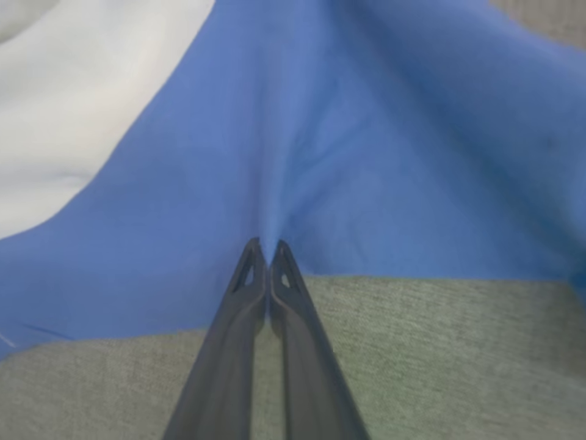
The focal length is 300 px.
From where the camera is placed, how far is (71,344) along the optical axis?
4.36 inches

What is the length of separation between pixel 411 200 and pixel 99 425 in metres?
0.15

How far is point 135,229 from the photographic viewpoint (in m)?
0.10

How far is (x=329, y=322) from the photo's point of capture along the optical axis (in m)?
0.10

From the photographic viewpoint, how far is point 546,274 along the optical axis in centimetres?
10.5

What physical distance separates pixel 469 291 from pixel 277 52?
10.1 cm

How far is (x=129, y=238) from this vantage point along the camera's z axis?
0.343ft

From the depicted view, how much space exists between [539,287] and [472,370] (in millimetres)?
34

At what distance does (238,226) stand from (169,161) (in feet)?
0.11

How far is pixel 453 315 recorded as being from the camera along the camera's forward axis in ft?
0.34

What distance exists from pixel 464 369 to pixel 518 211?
5.3 cm

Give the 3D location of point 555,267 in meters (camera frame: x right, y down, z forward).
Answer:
(0.084, 0.015, 0.104)

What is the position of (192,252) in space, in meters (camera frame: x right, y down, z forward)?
(-0.036, 0.012, 0.104)

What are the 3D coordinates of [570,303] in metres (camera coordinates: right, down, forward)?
(0.090, 0.027, 0.105)

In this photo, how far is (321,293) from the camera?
104mm

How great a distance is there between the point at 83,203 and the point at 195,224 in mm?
46

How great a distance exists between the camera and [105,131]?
105mm

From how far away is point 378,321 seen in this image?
4.07 inches
